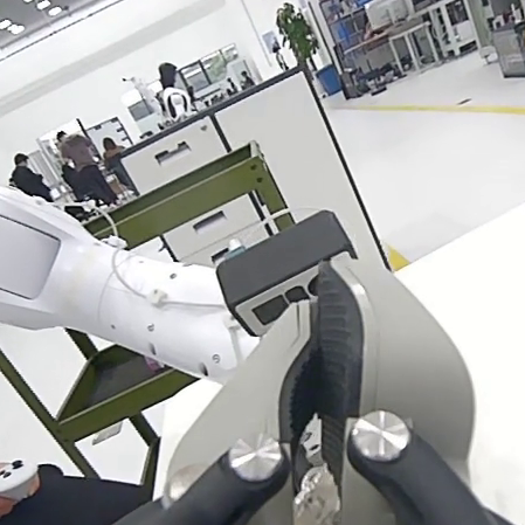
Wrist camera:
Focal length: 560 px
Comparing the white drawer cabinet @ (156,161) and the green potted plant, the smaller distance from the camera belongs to the white drawer cabinet.
